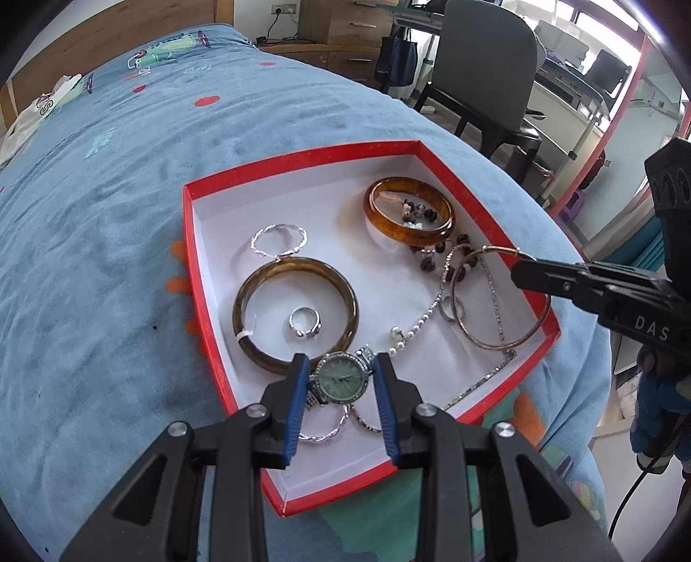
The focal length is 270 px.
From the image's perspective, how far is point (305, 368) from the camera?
11.0cm

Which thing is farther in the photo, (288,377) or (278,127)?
(278,127)

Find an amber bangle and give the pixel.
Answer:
(408, 212)

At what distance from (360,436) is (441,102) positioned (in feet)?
3.56

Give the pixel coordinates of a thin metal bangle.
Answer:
(501, 298)

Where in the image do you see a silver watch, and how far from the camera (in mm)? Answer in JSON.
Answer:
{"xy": [342, 381], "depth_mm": 110}

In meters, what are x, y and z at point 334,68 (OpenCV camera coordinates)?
(-0.049, -1.359, 1.202)

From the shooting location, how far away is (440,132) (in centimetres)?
31.3

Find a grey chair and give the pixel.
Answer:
(484, 74)

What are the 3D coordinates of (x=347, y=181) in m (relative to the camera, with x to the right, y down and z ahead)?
(0.005, -0.093, 0.213)

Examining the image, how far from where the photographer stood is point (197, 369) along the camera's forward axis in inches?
5.09

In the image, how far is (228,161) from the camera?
0.22 metres

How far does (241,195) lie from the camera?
0.18 metres

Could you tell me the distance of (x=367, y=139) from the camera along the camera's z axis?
0.26 meters

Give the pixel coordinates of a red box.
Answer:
(203,277)

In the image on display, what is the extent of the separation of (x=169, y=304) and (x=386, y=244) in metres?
0.16

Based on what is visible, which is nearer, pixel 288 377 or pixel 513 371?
pixel 288 377

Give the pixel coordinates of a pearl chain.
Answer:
[421,322]

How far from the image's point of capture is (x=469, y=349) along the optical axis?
163 mm

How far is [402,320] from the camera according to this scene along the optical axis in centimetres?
16.7

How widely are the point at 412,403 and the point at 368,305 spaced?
0.09m

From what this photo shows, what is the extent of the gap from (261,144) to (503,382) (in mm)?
294

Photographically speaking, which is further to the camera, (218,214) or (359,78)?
(359,78)
